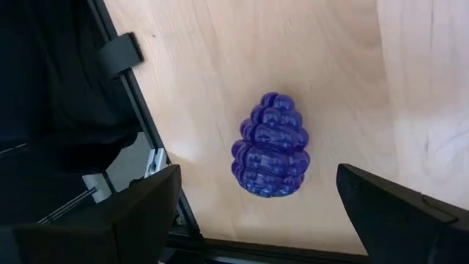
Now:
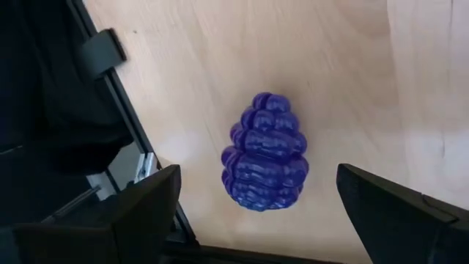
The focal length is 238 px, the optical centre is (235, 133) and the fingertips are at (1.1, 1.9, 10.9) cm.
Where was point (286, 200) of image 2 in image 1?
[290, 187]
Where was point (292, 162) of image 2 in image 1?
[296, 154]
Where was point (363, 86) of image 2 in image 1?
[359, 87]
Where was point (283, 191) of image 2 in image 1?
[287, 179]
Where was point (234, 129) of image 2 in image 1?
[244, 124]
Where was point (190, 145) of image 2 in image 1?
[200, 141]
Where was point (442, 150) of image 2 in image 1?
[426, 145]
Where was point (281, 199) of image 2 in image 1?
[285, 187]
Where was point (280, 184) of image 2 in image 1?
[285, 173]
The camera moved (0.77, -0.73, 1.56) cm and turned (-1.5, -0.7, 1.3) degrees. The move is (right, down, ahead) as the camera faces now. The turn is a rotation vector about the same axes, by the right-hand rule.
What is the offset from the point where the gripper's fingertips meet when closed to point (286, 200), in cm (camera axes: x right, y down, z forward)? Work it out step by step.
Match in image 1: (290, 187)
Lens distortion: small
Without the rotation = (290, 187) rotated by (1.5, 0.7, -1.3) degrees = (294, 179)
Shift in y = 179 - 200 = -21 px
Pixels from centre = 179 - 133 = 46 px
Depth = (focal length × move down - pixels from centre × move ahead) / shift = (238 × (-0.73) - 46 × 1.56) / (-21) = (-173.74 - 71.76) / (-21) = -245.5 / (-21) = 11.7 cm
Right of the camera = (x - centre x) × depth / focal length = (286 - 235) × 11.7 / 238 = 2.5 cm
Down from the camera = (y - centre y) × depth / focal length = (200 - 133) × 11.7 / 238 = 3.3 cm
Offset = (right, down, depth) - fingertips = (2.5, 3.3, 11.7) - (1.1, 1.9, 10.9) = (1.4, 1.4, 0.8) cm
Is that point where the fingertips would close? maybe
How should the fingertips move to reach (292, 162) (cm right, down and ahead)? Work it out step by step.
Match in image 1: (296, 154)
Lens distortion: small
Without the rotation = (296, 154) rotated by (1.5, 0.7, -1.3) degrees = (299, 146)
Shift in y = 146 - 162 = -16 px
Pixels from centre = 146 - 133 = 13 px
Depth = (focal length × move down - pixels from centre × move ahead) / shift = (238 × (-0.73) - 13 × 1.56) / (-16) = (-173.74 - 20.28) / (-16) = -194.02 / (-16) = 12.1 cm
Right of the camera = (x - centre x) × depth / focal length = (292 - 235) × 12.1 / 238 = 2.9 cm
Down from the camera = (y - centre y) × depth / focal length = (162 - 133) × 12.1 / 238 = 1.5 cm
Offset = (right, down, depth) - fingertips = (2.9, 1.5, 12.1) - (1.1, 1.9, 10.9) = (1.8, -0.4, 1.2) cm
Is that point where the fingertips would close? maybe
